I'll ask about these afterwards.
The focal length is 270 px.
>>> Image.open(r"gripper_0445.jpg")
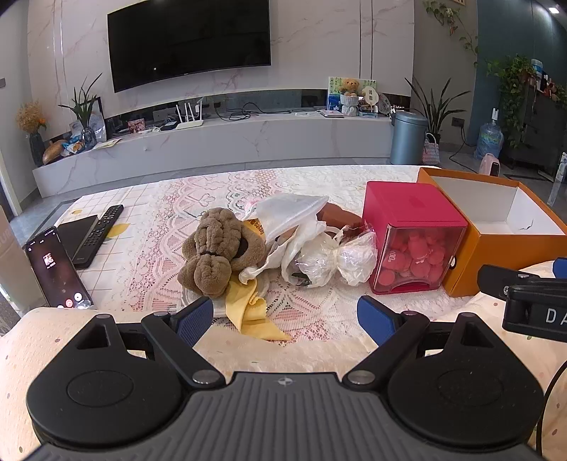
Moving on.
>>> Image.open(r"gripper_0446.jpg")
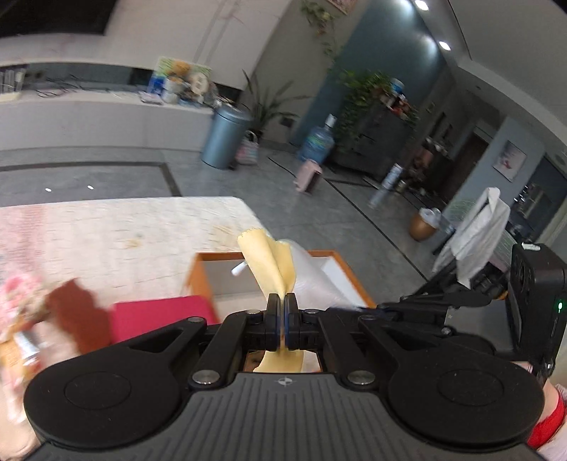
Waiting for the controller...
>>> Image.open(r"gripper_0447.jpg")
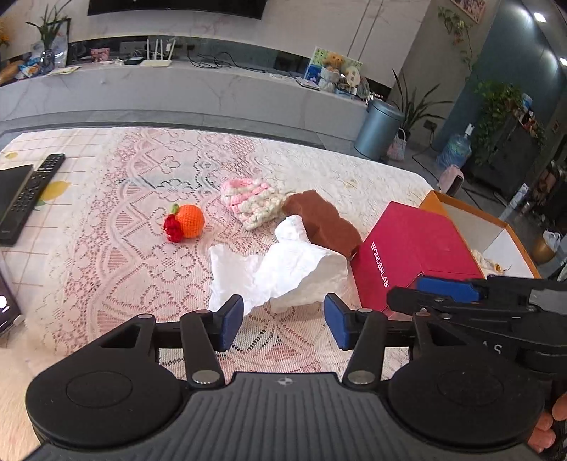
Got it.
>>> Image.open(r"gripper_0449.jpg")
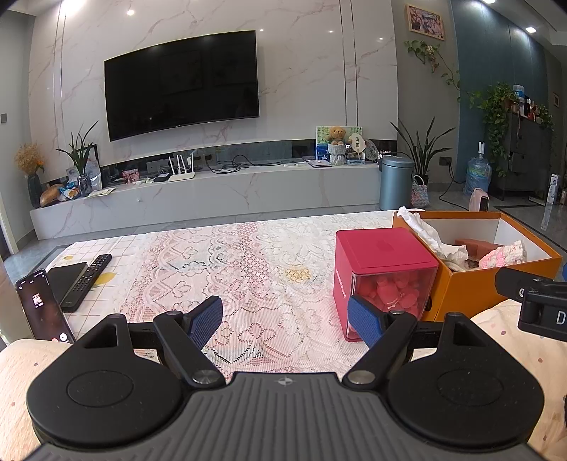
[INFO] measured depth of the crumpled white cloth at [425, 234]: 36.5 centimetres
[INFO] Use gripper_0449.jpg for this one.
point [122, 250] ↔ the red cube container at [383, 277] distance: 62.7 centimetres
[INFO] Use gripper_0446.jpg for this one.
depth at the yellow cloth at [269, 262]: 14.9 centimetres
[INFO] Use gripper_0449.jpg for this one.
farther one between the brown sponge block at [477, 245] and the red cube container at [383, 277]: the brown sponge block
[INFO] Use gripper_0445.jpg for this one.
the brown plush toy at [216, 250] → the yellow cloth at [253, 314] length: 9.4 centimetres
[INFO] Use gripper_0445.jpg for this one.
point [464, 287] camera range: 31.5 centimetres
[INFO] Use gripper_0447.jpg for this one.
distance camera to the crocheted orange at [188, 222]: 30.4 centimetres
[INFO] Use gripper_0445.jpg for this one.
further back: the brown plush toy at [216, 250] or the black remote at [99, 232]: the black remote
